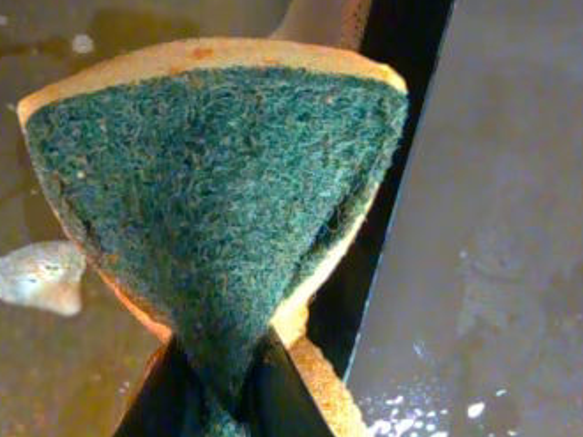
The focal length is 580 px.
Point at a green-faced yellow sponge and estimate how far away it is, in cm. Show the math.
Location: (219, 202)
Opposite edges: (115, 293), (399, 139)
Size in the image = sqrt((399 - 115)^2 + (293 - 139)^2) = 323 px
Physical size: about 4.9 cm
Depth = focal length * physical size / size in the image = 580 * 4.9 / 323 = 8.8 cm
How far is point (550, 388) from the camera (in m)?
0.207
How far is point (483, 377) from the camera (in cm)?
20.1
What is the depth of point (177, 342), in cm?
8.3
